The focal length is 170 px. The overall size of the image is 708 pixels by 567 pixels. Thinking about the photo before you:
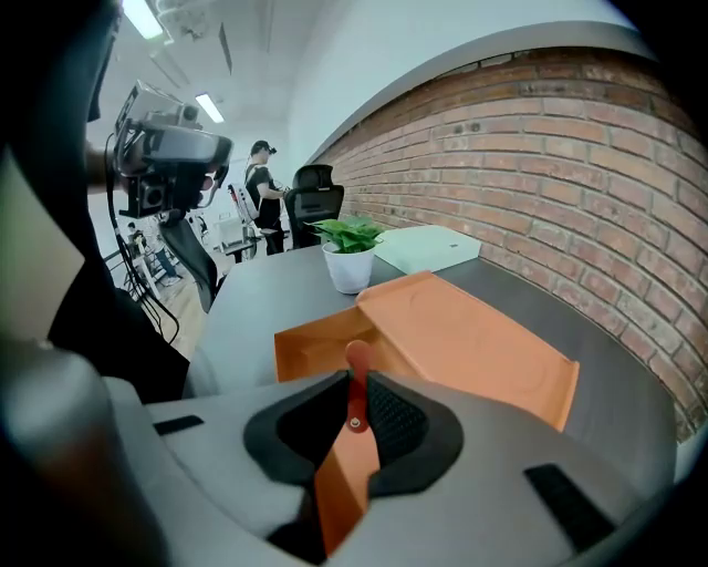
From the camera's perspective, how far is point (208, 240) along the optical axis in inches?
115.44

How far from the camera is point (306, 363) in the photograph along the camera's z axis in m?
0.23

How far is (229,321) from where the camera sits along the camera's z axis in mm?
306

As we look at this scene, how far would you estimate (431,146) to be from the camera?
55.3 cm

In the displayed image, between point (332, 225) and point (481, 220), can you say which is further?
point (481, 220)

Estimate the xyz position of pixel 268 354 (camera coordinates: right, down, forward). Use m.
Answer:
(-0.142, 0.114, 0.242)

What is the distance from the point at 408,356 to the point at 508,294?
390 millimetres

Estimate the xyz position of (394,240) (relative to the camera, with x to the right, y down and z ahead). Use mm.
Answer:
(123, -138, 510)

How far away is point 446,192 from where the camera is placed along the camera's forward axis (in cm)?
58.2

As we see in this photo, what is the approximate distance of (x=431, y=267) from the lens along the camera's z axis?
44.8 centimetres

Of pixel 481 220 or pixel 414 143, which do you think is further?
pixel 414 143

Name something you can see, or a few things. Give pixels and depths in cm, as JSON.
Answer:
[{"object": "flat white case", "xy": [430, 246], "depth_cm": 46.1}, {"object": "plant", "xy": [350, 235], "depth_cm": 31.1}, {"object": "orange box", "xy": [320, 339], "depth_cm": 23.9}, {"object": "white pot", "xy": [350, 270], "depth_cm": 34.0}]

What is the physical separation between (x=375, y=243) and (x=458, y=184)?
0.50 meters

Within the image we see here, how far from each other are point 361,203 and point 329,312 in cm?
117.5

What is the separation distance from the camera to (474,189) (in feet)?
1.55

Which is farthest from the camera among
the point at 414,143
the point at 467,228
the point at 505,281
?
the point at 414,143

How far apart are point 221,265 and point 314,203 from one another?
2486mm

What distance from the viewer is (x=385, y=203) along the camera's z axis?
0.98 meters
